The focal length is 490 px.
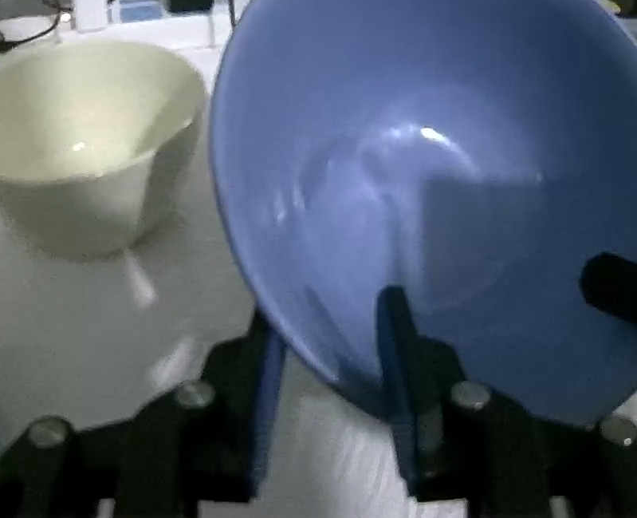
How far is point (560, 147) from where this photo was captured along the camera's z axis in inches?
7.23

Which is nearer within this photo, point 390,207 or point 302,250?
point 302,250

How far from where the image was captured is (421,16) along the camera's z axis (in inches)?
6.60

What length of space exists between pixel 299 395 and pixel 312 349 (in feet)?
0.282

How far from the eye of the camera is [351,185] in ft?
0.614

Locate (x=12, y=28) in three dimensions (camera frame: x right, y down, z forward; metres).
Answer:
(-0.275, -0.191, 0.335)

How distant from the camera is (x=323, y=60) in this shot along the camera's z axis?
160 millimetres

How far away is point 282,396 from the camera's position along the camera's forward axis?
0.610 feet

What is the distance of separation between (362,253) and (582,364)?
0.291ft

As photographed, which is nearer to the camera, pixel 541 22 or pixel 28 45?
pixel 541 22

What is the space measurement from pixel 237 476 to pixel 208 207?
192 millimetres

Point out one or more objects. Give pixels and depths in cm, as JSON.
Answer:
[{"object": "cream bowl", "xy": [92, 145], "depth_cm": 25.5}, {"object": "blue bowl", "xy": [451, 161], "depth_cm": 19.8}]

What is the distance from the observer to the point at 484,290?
184 millimetres

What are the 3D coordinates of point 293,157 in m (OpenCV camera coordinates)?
(-0.009, -0.035, 0.166)

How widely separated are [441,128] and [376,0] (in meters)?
0.064

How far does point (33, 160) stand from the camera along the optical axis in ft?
0.757

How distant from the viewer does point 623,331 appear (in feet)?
0.464

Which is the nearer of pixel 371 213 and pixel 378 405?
pixel 378 405
